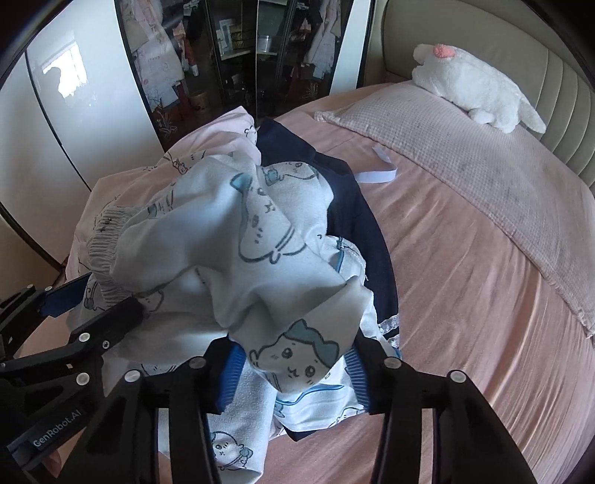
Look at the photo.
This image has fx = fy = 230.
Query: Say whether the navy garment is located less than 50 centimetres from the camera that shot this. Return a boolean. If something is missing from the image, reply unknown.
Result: true
